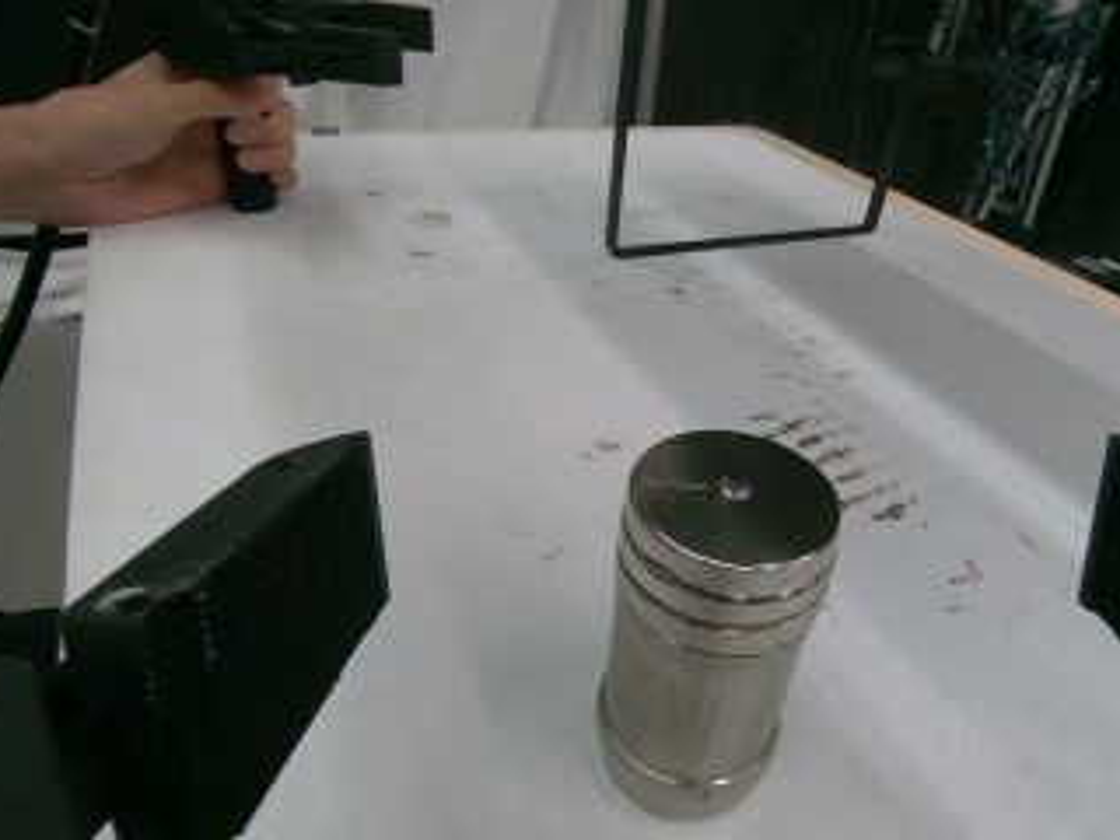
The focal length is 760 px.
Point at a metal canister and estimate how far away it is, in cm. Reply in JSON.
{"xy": [726, 551], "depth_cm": 12.8}
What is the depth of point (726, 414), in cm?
30.9
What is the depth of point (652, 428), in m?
0.293
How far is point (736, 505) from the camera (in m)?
0.138
